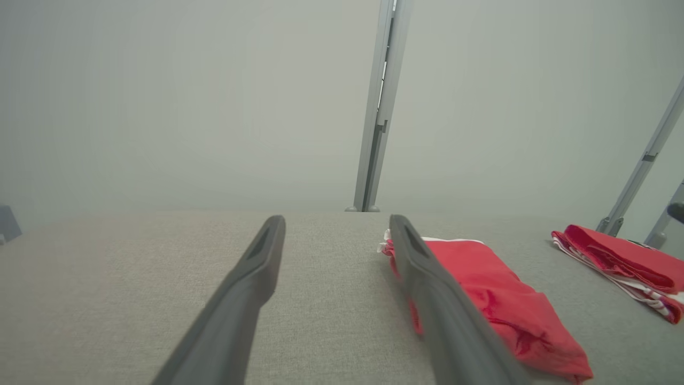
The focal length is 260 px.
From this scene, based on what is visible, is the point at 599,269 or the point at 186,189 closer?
the point at 599,269

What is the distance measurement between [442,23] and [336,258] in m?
0.622

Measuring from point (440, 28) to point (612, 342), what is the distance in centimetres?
67.2

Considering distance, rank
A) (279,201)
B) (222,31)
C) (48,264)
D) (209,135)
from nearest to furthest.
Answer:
(48,264)
(222,31)
(209,135)
(279,201)

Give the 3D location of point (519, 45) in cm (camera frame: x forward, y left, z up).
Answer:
(65.1, -45.9, 41.2)

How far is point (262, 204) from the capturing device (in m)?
0.743

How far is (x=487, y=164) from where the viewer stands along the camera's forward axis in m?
0.797

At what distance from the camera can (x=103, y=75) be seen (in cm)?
54.5

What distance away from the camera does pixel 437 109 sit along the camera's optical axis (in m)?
0.700

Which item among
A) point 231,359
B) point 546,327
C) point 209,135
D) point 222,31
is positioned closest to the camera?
point 231,359

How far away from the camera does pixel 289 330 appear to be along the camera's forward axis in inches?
9.16

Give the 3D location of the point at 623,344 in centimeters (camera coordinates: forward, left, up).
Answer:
(25.3, -29.3, -14.4)

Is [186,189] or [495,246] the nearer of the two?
[495,246]

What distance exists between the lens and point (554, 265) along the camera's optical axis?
1.215 ft

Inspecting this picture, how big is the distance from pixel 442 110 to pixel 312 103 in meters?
0.349

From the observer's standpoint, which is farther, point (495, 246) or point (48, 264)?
point (495, 246)

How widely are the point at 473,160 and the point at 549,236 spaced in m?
0.375

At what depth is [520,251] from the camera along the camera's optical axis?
0.399 metres

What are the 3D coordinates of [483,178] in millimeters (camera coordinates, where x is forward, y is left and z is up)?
(817, -449, 86)

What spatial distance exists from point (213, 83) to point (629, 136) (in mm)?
1274

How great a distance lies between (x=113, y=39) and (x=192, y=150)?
10.48 inches

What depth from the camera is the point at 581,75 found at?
27.82 inches

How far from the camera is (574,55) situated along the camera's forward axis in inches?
26.73
